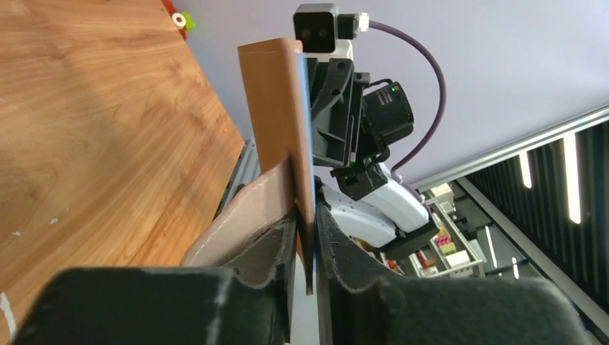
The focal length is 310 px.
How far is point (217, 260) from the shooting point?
0.316 ft

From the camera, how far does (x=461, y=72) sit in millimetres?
698

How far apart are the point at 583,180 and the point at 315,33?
3.886 m

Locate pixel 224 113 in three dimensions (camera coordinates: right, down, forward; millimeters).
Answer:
(-184, -132, 666)

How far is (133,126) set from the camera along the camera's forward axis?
357 millimetres

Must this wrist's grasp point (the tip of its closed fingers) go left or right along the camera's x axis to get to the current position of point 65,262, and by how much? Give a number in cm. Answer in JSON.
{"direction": "left", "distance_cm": 17.7}

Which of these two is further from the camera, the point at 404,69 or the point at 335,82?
the point at 404,69

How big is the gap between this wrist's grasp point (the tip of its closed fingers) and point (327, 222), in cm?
3.2

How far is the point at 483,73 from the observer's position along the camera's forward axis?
70.2 centimetres

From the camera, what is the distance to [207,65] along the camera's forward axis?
2.239 feet

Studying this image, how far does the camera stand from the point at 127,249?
0.282m

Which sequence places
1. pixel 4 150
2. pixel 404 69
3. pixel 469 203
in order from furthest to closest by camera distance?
pixel 469 203 > pixel 404 69 > pixel 4 150

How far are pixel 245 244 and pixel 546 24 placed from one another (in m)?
0.839

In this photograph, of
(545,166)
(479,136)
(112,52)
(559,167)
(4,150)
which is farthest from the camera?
(545,166)

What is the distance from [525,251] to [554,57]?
4470mm

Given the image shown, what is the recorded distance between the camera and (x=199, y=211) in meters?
0.420

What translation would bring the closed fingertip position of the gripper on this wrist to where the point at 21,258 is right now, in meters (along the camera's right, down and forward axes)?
(-0.186, 0.036, 0.050)

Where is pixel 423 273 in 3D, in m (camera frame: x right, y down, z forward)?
(1.639, 1.418, 4.479)

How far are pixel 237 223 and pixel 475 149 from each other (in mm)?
825

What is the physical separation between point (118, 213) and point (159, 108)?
0.627 ft

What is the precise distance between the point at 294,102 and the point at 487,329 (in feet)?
0.286

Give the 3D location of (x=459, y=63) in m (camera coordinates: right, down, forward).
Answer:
(0.335, -0.251, 0.690)

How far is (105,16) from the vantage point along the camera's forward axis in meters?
0.393

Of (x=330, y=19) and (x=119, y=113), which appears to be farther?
(x=119, y=113)

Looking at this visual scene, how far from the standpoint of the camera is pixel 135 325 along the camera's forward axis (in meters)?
0.031

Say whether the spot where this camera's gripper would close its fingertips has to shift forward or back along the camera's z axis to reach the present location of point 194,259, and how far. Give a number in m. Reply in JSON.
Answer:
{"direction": "back", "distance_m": 0.059}

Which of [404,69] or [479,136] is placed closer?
[404,69]
